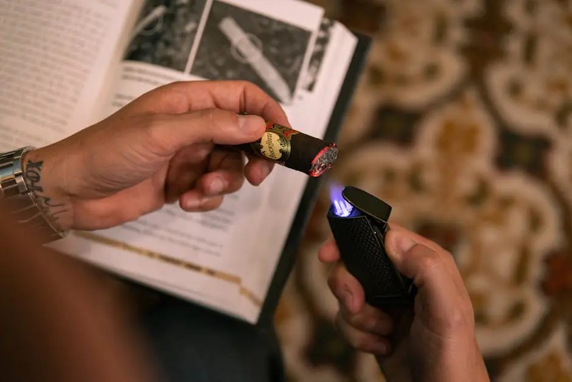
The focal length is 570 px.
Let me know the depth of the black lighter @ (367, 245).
About 30.3 cm.
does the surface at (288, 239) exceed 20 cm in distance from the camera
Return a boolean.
True
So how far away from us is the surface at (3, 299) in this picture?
About 18.3 cm.
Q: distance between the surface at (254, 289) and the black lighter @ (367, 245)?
About 9.4 cm.
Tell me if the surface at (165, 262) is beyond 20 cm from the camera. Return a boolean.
True
